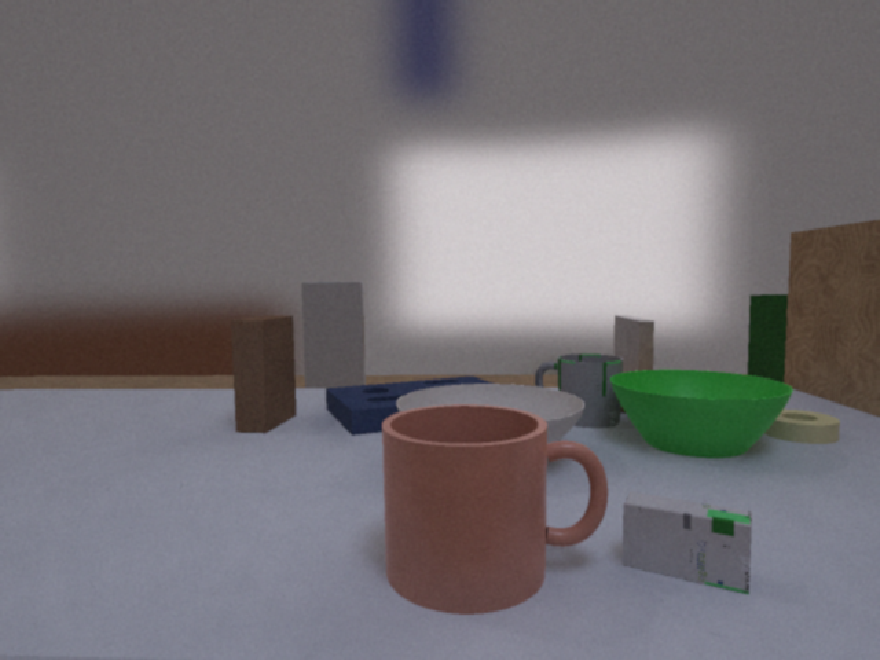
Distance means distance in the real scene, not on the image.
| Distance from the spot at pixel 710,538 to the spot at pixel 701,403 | 20.3 cm |
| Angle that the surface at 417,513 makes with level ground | 90° |
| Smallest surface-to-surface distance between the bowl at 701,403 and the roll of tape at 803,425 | 2.7 cm |
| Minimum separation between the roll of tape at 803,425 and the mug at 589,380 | 14.3 cm |
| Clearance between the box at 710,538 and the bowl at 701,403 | 17.9 cm |
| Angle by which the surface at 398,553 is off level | 89° |
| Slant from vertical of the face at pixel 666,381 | 24° |
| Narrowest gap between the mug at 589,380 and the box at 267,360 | 29.7 cm |
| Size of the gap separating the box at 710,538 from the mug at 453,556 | 1.4 cm |
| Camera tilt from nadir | 85° |
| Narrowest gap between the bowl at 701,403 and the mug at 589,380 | 0.8 cm |
